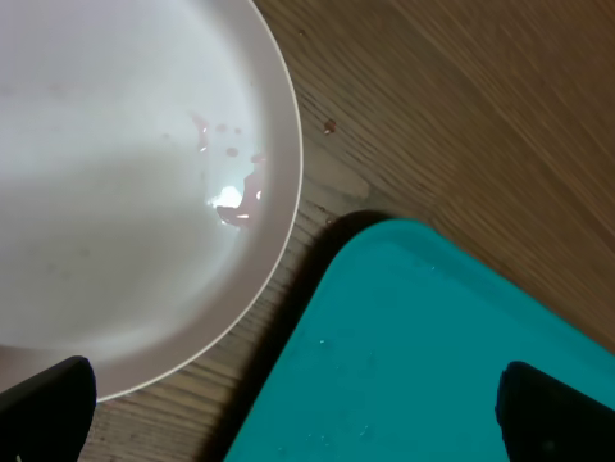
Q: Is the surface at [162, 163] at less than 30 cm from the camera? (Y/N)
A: Y
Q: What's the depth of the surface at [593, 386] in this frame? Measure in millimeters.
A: About 378 mm.
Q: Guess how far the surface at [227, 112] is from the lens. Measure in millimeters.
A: That's 184 mm.
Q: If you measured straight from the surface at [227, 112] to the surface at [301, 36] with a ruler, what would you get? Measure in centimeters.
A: It's about 5.7 cm.
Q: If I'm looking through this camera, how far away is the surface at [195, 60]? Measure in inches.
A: About 6.9 in from the camera.
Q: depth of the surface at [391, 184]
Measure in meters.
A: Roughly 0.243 m.
